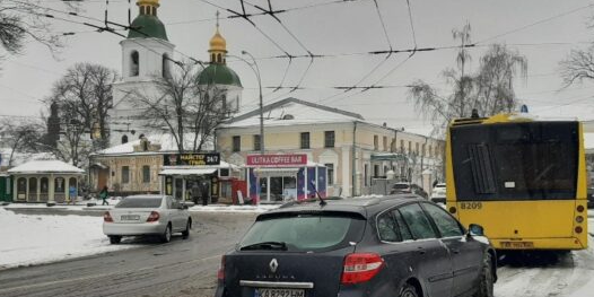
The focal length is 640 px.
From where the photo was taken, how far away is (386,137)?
226 feet

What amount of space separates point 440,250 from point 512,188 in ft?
19.0

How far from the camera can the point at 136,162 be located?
64864mm

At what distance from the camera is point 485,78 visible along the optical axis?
46.2 meters

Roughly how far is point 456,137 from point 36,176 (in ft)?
163

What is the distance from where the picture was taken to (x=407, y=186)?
45.4m

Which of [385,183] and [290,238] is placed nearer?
[290,238]

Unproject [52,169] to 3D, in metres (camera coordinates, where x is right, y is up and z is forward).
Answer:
(-20.58, -1.83, 54.47)

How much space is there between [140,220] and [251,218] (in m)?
14.2

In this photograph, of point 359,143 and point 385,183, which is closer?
point 385,183

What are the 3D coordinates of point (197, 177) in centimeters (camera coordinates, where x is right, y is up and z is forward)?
(-825, -244, 5292)

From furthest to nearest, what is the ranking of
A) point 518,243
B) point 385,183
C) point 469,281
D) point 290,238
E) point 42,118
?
point 42,118 > point 385,183 > point 518,243 > point 469,281 > point 290,238

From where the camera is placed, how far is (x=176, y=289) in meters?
10.2

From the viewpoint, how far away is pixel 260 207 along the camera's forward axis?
46158 mm

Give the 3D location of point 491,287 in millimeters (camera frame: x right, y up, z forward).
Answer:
(2556, -1823, 8199)

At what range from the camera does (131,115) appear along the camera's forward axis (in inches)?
2991

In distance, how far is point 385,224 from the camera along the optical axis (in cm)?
616

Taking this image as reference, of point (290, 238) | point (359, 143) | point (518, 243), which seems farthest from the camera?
point (359, 143)

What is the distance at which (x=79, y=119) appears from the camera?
77.4 meters

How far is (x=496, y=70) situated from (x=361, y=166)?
19108 millimetres

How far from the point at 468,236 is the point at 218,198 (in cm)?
4601

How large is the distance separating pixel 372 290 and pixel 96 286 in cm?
673

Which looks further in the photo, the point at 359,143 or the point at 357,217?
the point at 359,143
